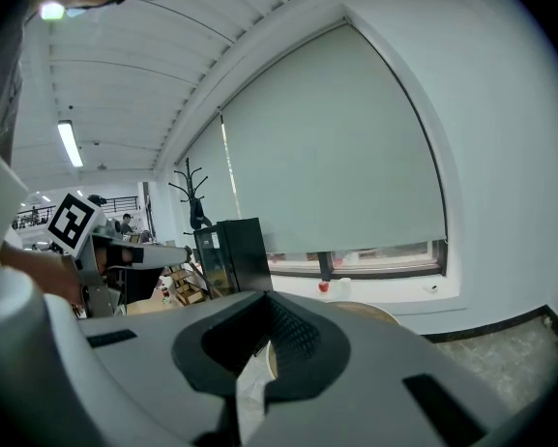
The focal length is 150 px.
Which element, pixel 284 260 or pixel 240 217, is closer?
pixel 240 217

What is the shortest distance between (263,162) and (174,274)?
92.38 inches

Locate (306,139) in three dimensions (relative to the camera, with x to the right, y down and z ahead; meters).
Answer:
(0.218, -0.655, 1.051)

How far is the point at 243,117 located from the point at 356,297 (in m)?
1.956

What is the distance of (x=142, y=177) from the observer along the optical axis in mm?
2708

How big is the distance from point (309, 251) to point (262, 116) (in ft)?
4.377

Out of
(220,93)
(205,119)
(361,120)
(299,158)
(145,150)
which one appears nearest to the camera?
(361,120)

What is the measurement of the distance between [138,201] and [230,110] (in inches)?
301.52

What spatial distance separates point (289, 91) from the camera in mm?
1033

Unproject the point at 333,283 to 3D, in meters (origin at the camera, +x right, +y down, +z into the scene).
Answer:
(0.453, 0.494, 1.143)

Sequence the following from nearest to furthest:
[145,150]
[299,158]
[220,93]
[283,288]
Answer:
[299,158] < [283,288] < [220,93] < [145,150]

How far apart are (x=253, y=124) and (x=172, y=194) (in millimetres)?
2268

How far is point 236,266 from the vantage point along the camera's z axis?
0.923m

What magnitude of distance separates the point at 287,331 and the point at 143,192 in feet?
29.840

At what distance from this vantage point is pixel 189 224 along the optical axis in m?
2.486

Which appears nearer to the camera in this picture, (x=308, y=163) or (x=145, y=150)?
(x=308, y=163)

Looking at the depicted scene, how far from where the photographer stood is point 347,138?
34.83 inches

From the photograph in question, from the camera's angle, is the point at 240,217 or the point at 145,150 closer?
the point at 240,217

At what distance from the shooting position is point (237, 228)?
38.75 inches

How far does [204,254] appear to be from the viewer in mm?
1026

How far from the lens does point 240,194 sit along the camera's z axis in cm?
155.6

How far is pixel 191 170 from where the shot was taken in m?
2.165

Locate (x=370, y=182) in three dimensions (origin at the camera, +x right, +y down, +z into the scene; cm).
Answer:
(60.3, -26.5, 86.0)
